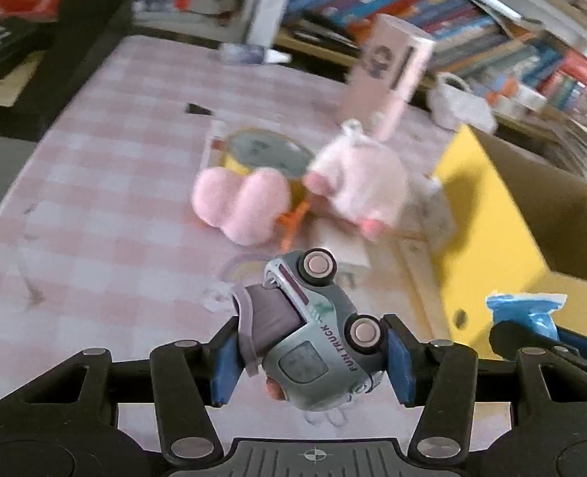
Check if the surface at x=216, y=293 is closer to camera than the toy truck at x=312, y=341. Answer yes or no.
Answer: No
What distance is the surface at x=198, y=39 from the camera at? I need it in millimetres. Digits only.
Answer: 669
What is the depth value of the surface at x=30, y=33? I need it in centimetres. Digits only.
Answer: 39.1
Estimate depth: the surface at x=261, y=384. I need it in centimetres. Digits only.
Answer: 26.6
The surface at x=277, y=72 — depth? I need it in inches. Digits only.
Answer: 24.9
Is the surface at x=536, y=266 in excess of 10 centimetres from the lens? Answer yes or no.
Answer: Yes
